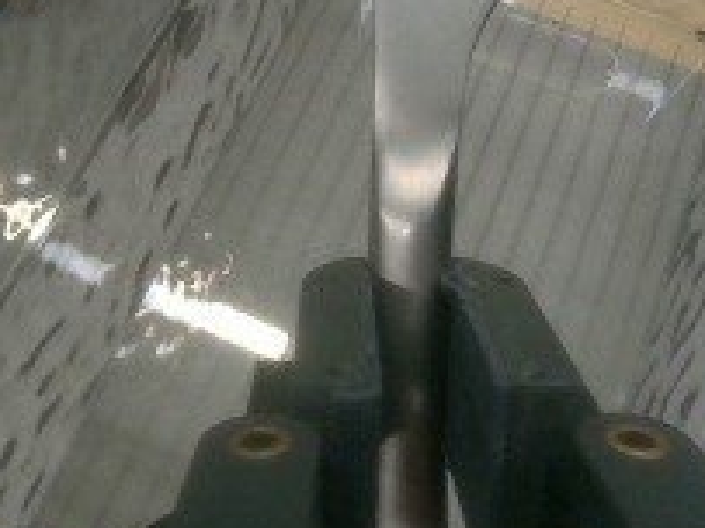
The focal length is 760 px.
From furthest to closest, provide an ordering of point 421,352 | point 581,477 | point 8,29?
point 8,29
point 421,352
point 581,477

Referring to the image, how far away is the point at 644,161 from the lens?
256 mm

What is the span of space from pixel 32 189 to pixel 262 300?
7.6cm

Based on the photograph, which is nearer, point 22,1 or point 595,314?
point 22,1

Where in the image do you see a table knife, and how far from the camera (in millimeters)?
[435, 60], 81 millimeters

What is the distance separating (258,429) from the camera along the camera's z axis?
6.9 cm

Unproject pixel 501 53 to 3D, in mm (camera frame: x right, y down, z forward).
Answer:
(52, -74, 267)

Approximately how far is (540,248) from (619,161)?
43 millimetres

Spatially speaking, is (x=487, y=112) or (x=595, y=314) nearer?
(x=595, y=314)

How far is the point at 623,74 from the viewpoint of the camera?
0.267 m

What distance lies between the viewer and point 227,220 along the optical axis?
24.3 centimetres

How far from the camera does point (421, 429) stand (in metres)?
0.088

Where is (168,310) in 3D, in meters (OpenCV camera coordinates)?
(-0.057, 0.015, 0.232)

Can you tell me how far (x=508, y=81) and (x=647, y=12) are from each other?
5.5 centimetres

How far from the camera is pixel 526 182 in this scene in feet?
0.826

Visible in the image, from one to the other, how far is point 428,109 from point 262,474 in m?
0.042

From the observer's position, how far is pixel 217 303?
234 millimetres

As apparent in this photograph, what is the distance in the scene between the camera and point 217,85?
0.223 metres
